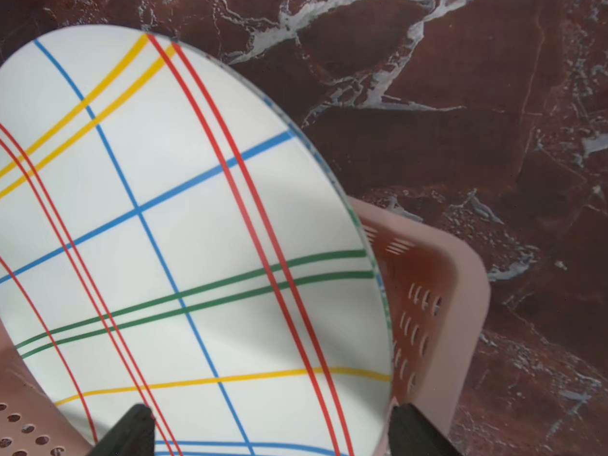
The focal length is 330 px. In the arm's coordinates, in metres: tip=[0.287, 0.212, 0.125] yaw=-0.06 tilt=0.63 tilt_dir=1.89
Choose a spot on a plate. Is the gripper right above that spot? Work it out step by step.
Plate: pixel (176, 251)
Going straight down, the gripper lands at: (294, 385)
Gap right in the image: about -0.047 m
Gap up in the image: about 0.048 m
Image right, in the arm's axes = (cos(yaw), sin(yaw)) = (cos(-0.06), sin(-0.06)) = (0.998, -0.060)
Image up, in the arm's axes = (-sin(yaw), cos(yaw)) = (0.060, 0.998)
Move = gap right * image right + gap up * image up = -0.047 * (0.998, -0.060) + 0.048 * (0.060, 0.998) = (-0.044, 0.051) m
New position = tip + move = (0.287, 0.212) + (-0.044, 0.051) = (0.243, 0.263) m
Length of the move = sqrt((-0.044)^2 + 0.051^2) = 0.067 m
Lined up (within 0.02 m)? 0.067 >= 0.02, so no
